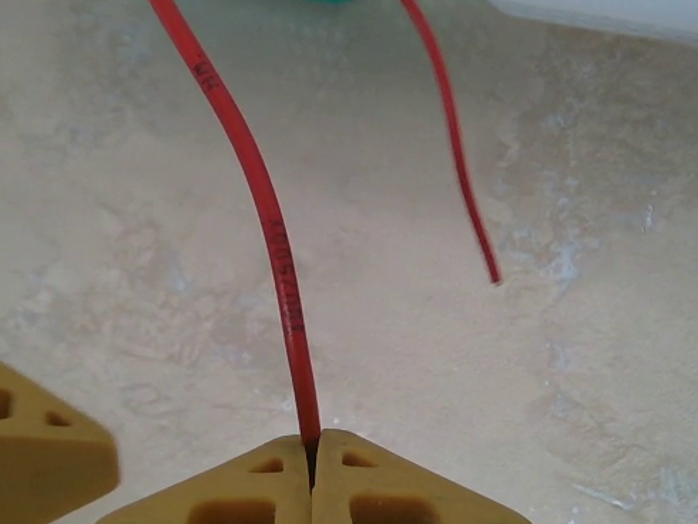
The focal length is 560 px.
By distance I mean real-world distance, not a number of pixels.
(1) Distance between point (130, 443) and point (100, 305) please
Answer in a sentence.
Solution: My estimate is 3.7in.
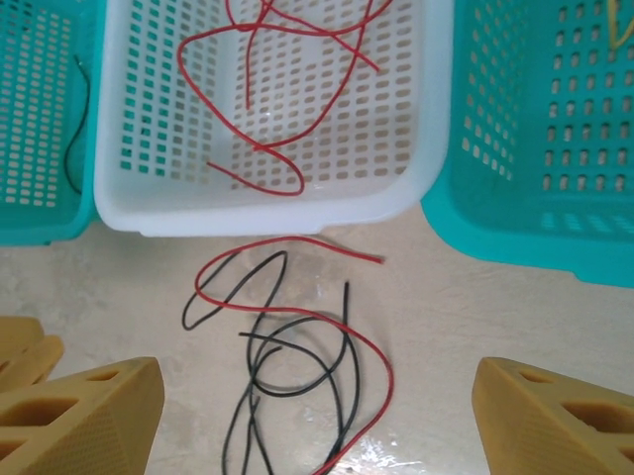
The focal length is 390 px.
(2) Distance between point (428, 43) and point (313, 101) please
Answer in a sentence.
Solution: My estimate is 6.3in.
